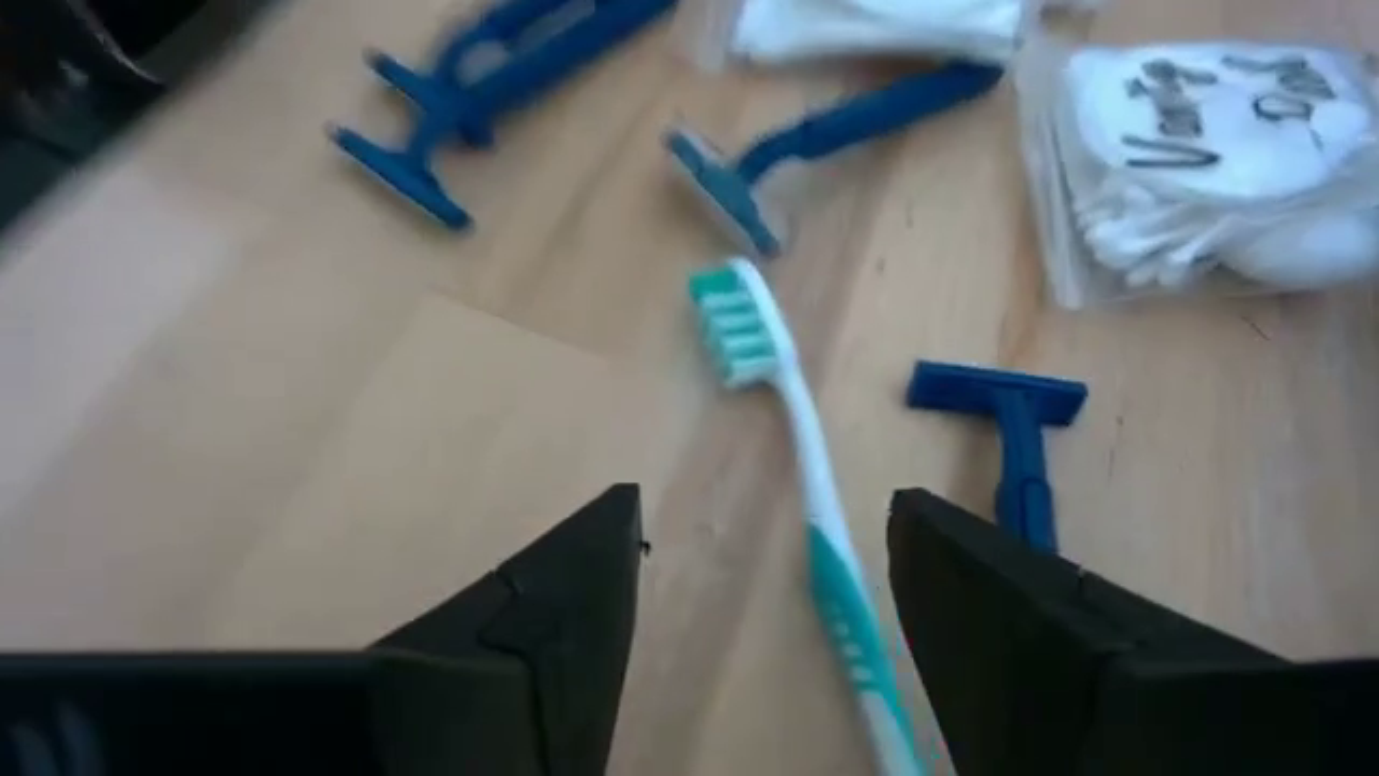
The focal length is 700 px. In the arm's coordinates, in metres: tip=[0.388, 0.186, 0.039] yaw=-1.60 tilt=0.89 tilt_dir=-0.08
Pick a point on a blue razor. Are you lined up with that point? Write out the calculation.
Blue razor: at (921, 95)
Going straight down, the gripper lands at: (738, 575)
Error right in the image ≈ 0.055 m
Error up in the image ≈ 0.136 m
Image right, in the arm's axes = (cos(yaw), sin(yaw)) = (cos(-1.60), sin(-1.60)) = (-0.029, -1.000)
Image up, in the arm's axes = (-sin(yaw), cos(yaw)) = (1.000, -0.029)
Move = error right × image right + error up × image up = 0.055 × (-0.029, -1.000) + 0.136 × (1.000, -0.029) = (0.134, -0.059) m
Target = tip + move = (0.388, 0.186) + (0.134, -0.059) = (0.522, 0.127) m
Distance to move = √(0.134² + (-0.059)²) = 0.146 m
Lined up (within 0.02 m)? 0.146 ≥ 0.02, so no
